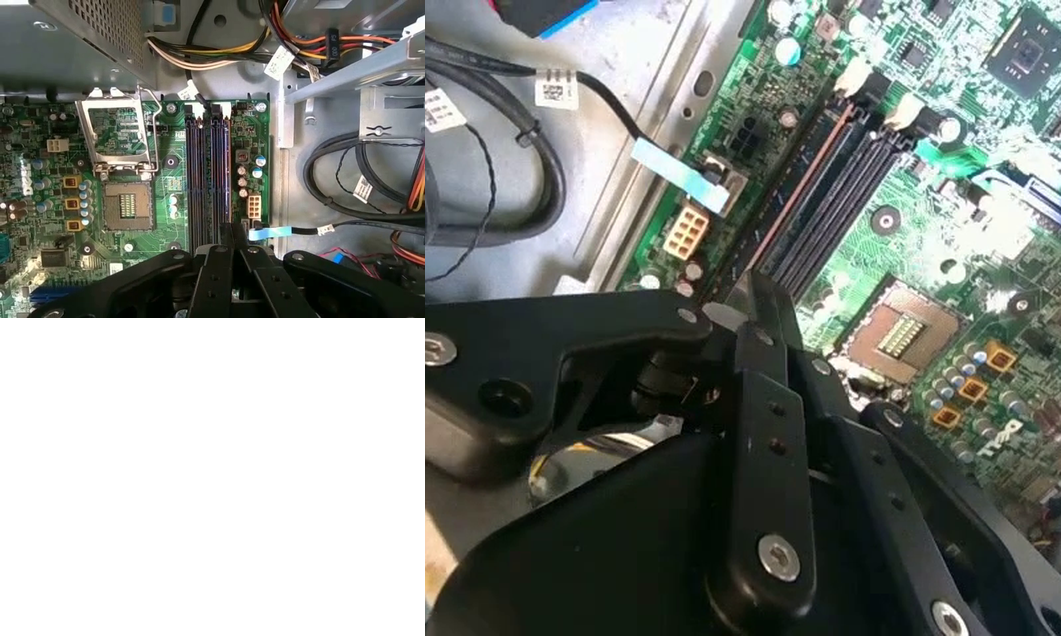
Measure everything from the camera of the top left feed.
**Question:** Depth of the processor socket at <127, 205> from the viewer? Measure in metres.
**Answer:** ~0.220 metres

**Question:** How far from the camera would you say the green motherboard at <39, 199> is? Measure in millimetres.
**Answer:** ~220 millimetres

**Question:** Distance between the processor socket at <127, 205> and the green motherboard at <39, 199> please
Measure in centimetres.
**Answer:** ~7.4 centimetres

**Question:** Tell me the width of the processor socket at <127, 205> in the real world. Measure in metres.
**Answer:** ~0.041 metres

